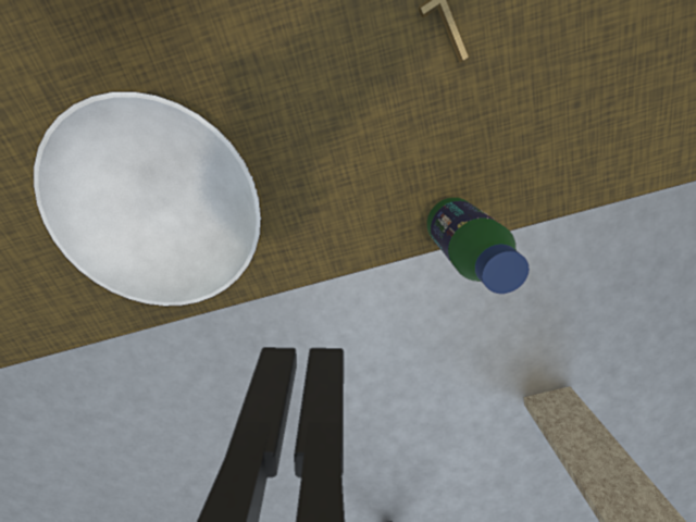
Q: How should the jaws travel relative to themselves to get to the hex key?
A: right: 4 inches; up: 5 inches; forward: 9 inches
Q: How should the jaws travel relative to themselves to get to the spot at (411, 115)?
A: right: 3 inches; up: 2 inches; forward: 9 inches
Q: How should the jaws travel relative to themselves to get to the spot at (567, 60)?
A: right: 8 inches; up: 4 inches; forward: 9 inches
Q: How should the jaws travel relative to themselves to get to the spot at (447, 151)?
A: right: 4 inches; up: 1 inch; forward: 9 inches
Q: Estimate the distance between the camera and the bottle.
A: 9 inches
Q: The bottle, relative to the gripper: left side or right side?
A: right
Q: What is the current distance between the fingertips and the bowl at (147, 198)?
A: 11 inches
